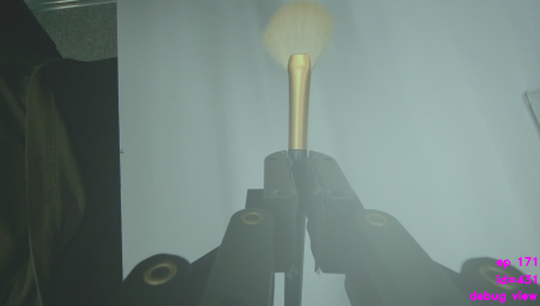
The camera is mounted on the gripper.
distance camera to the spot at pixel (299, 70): 8 centimeters.
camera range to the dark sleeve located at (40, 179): 29 centimeters.
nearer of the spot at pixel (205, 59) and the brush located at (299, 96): The brush located at (299, 96).
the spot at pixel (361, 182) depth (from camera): 20 centimeters.
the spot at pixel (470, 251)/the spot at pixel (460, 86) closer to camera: The spot at pixel (470, 251).
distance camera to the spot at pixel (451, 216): 19 centimeters.
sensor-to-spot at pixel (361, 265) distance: 7 centimeters.
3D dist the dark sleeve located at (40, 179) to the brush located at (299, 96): 33 centimeters.
